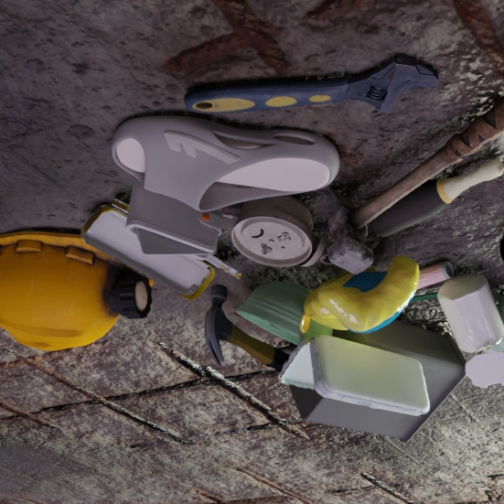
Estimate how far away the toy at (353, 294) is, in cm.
111.9
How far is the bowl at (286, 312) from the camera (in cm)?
125.2
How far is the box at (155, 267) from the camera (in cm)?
114.8
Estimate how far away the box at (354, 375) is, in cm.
122.5
